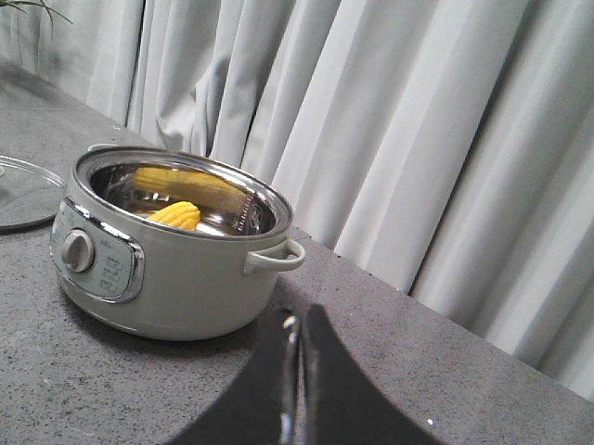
**Need depth of the spot at (209,154) from the camera.**
39.2 inches

**Estimate the camera's range to the spot at (413,150).**
27.6 inches

**Checking: how far is the spot at (151,178) from my camera right now?**
22.6 inches

**What's the camera's distance to the spot at (547,169)?**
25.9 inches

**Estimate the distance between the camera and the spot at (374,47).**
29.2 inches

**Report the depth value at the spot at (461,280).**
28.0 inches

**Estimate, in the real 3D scene, the distance from the spot at (413,150) to the spot at (374,47).**
7.3 inches

**Looking at this photo, what's the depth of the spot at (526,334)?**
26.4 inches

